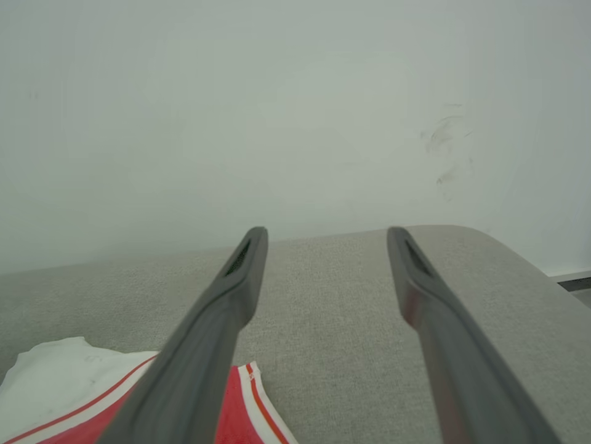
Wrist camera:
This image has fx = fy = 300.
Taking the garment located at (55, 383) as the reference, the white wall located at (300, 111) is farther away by 0.308 m.
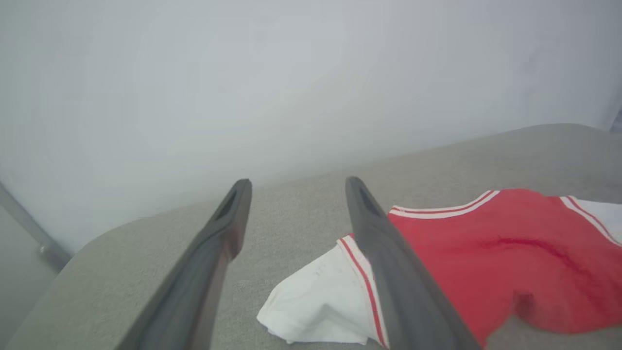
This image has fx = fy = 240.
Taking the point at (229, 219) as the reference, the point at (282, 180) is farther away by 0.553 m.
